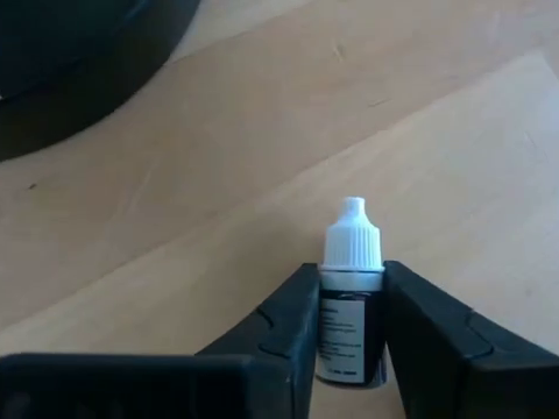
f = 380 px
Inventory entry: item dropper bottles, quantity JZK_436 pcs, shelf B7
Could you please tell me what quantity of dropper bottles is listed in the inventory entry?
The listed quantity is JZK_436 pcs.
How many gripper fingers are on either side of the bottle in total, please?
Two fingers
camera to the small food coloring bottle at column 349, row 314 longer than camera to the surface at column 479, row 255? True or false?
false
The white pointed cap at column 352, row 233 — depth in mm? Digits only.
97
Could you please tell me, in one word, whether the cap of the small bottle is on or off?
On
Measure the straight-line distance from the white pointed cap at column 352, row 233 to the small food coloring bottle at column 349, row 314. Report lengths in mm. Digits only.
21
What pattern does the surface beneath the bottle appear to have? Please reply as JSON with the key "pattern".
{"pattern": "wood grain"}
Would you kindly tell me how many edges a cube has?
Twelve edges
